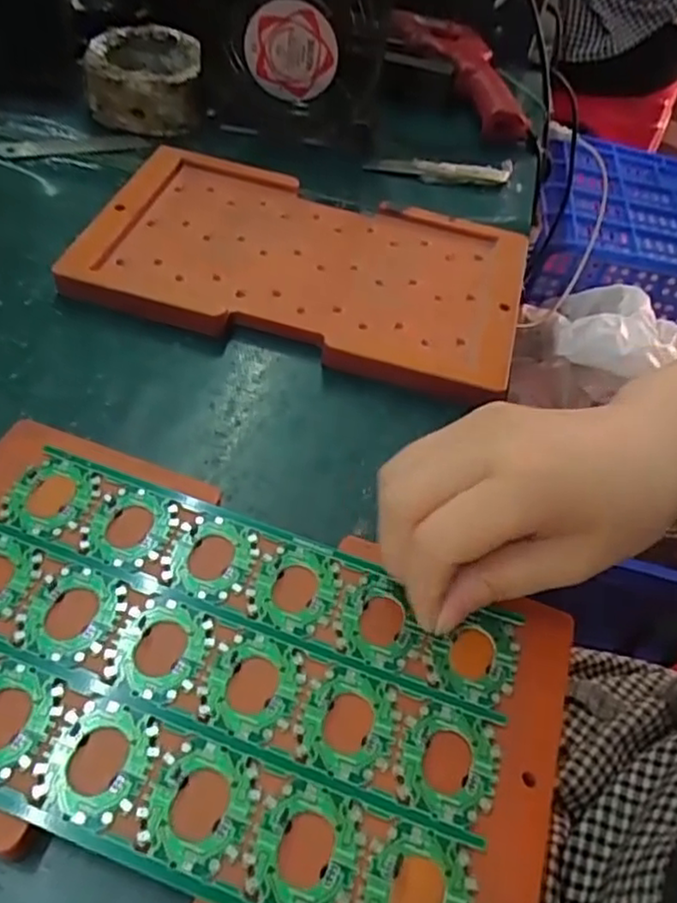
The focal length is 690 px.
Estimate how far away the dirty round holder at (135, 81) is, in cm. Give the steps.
Edges: (82, 68), (201, 68)
Actual size ~ 8.4 cm
Apparent size = 201 - 82 = 119 px
Depth = focal length * actual size / apparent size = 690 * 8.4 / 119 = 48.7 cm
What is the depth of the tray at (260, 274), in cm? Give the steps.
Edges: (94, 218), (518, 324)
Actual size ~ 24.5 cm
Apparent size = sqrt((518 - 94)**2 + (324 - 218)**2) = 437 px
Depth = focal length * actual size / apparent size = 690 * 24.5 / 437 = 38.7 cm
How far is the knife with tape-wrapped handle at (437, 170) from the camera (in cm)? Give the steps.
Edges: (366, 169), (512, 172)
Actual size ~ 10.5 cm
Apparent size = sqrt((512 - 366)**2 + (172 - 169)**2) = 146 px
Depth = focal length * actual size / apparent size = 690 * 10.5 / 146 = 49.6 cm
